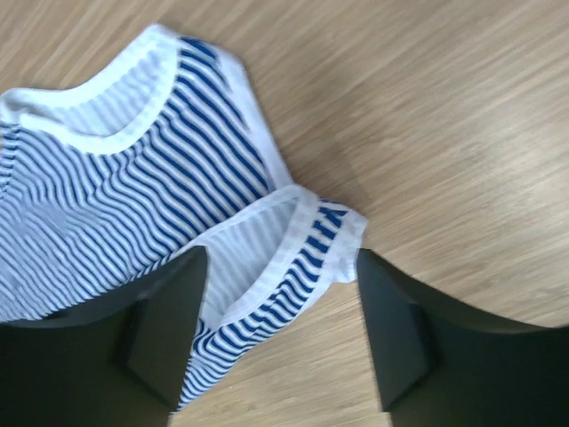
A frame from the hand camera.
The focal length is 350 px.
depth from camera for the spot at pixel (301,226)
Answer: I'd estimate 0.194 meters.
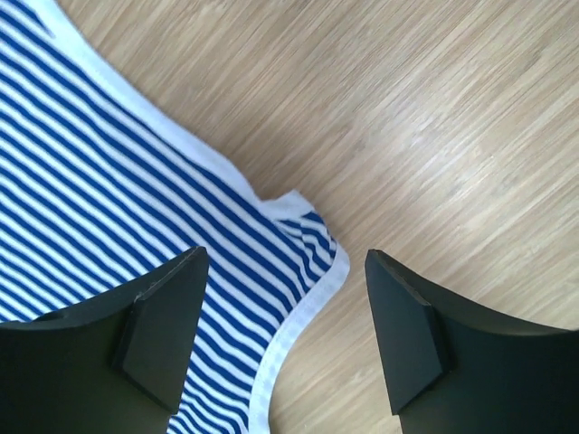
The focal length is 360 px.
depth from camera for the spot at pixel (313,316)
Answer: I'd estimate 0.201 meters.
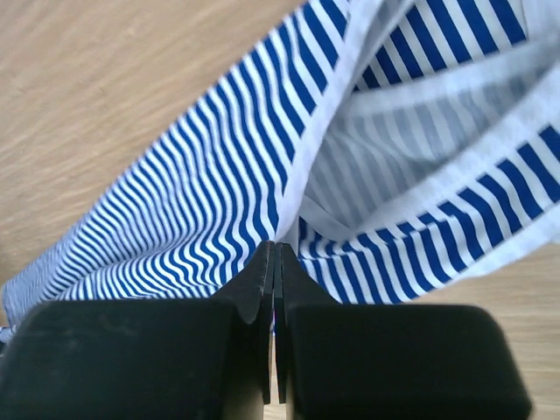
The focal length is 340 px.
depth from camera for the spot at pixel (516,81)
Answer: I'd estimate 0.138 meters.
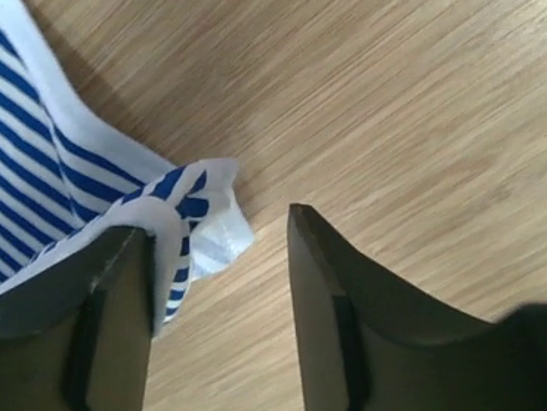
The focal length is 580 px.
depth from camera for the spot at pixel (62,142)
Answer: I'd estimate 0.186 meters.
